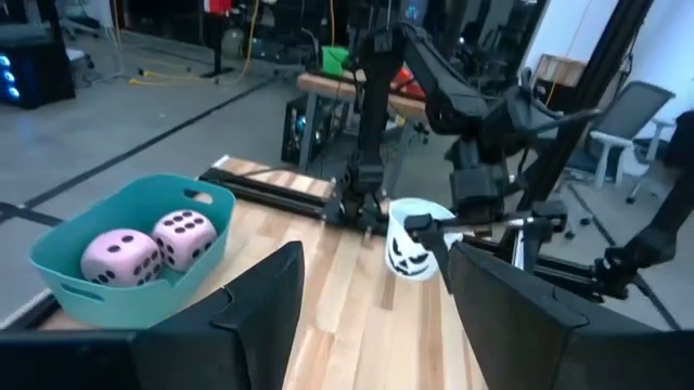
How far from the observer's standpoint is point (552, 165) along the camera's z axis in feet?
2.216

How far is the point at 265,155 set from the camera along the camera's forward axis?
9.799 feet

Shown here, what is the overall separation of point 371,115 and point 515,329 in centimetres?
65.5

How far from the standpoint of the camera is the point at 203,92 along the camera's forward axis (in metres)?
4.041

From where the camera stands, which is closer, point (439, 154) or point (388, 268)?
point (388, 268)

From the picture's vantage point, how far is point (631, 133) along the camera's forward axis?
249.7cm

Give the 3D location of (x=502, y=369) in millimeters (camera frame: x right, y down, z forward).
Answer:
(34, 38, 77)

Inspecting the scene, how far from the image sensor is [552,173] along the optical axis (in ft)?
2.234

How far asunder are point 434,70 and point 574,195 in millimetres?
3601

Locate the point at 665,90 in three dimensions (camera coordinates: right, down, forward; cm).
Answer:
(227.3, -77.7, 250.1)

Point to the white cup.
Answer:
(402, 247)

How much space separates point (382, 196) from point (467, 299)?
2.578 feet

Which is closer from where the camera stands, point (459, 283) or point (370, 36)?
point (459, 283)

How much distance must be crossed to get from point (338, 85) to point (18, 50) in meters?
2.642

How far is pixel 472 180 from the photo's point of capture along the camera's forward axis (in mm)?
400

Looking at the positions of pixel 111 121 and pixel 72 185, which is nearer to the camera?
pixel 72 185

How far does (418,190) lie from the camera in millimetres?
2896

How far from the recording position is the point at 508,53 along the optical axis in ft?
14.915
